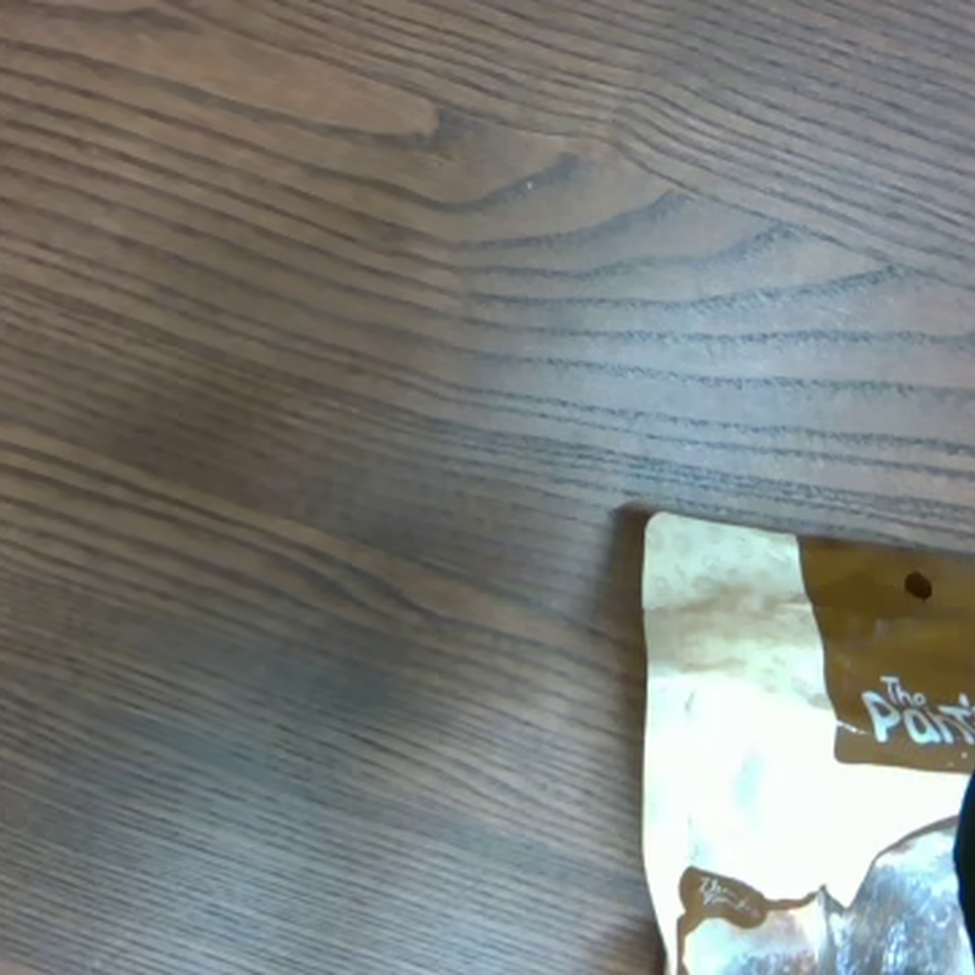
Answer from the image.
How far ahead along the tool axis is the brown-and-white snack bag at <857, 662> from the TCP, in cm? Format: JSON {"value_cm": 12.5}
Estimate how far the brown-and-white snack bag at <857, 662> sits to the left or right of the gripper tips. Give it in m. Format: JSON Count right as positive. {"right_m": 0.114}
